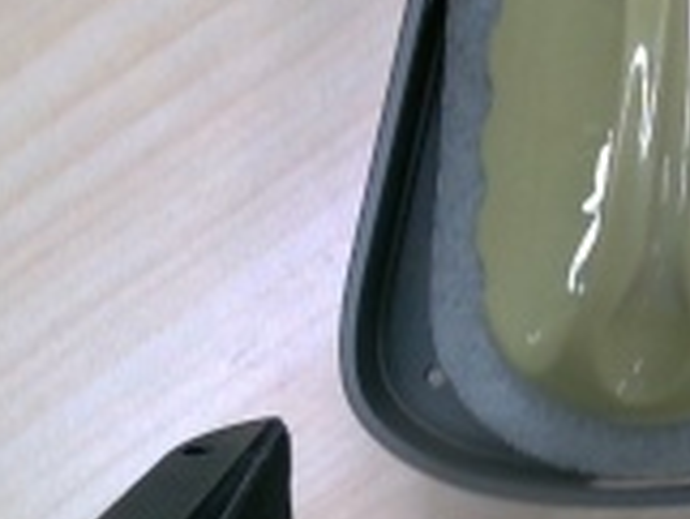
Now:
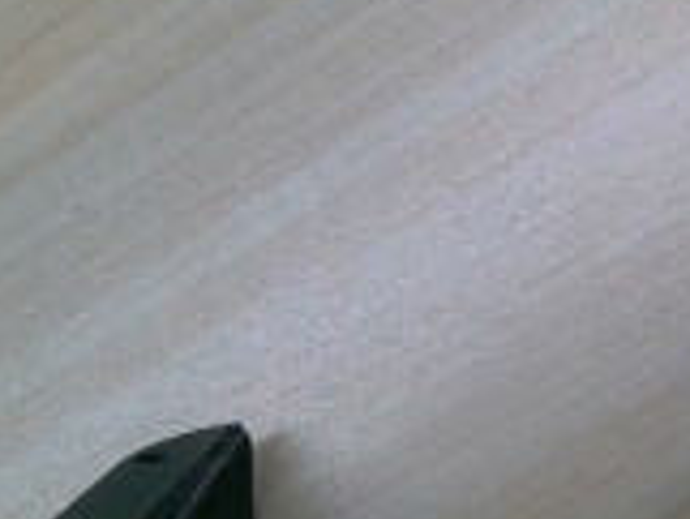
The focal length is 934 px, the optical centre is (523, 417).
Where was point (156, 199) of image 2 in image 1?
out of view
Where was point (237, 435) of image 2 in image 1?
on the gripper
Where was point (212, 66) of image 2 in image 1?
out of view
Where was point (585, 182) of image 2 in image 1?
out of view
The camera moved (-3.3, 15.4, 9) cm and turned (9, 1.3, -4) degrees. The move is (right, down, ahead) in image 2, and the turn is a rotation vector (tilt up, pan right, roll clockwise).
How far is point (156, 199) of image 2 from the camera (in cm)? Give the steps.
Same point in image 1: out of view, so can't triangulate
Estimated depth ≈ 10.5 cm
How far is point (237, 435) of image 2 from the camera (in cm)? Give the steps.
Same point in image 1: it moves with the camera, so can't triangulate
Estimated depth ≈ 9.4 cm
